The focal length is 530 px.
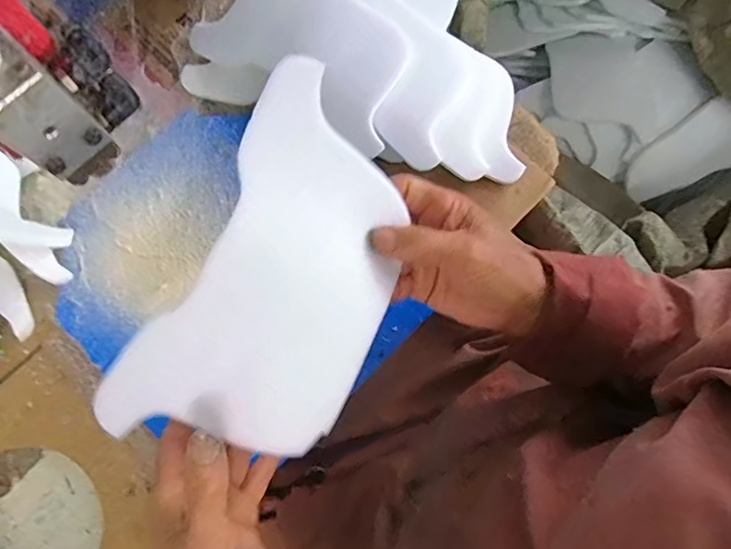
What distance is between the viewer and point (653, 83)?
0.76 metres

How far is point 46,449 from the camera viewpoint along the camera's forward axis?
489 mm

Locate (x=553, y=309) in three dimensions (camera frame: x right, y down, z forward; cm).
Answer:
(12.4, 2.3, 35.3)

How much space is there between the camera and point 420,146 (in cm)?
51.9

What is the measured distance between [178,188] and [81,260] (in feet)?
0.38

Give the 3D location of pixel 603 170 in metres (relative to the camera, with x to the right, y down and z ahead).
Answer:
(0.345, -0.151, 0.784)

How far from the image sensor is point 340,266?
0.34 metres

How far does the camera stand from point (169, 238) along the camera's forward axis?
522mm

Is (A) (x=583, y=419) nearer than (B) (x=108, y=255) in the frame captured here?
Yes

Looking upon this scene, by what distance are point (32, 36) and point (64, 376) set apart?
355mm

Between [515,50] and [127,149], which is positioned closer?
[127,149]

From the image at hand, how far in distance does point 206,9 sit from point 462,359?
471 mm

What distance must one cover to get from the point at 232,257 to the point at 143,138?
30.4cm

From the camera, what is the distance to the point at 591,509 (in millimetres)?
255

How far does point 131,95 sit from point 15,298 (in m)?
0.32

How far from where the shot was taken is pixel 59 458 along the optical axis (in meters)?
0.49

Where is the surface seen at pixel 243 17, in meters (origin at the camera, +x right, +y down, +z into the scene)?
(-0.121, -0.255, 0.530)

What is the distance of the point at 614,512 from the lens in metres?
0.24

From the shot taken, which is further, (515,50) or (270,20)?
(515,50)

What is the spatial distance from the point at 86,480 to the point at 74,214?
0.840 ft

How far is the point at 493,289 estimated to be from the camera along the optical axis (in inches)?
13.73

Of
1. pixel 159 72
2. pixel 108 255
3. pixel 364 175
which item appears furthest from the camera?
pixel 159 72

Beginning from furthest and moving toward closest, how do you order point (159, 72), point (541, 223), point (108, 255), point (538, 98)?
point (538, 98) → point (541, 223) → point (159, 72) → point (108, 255)
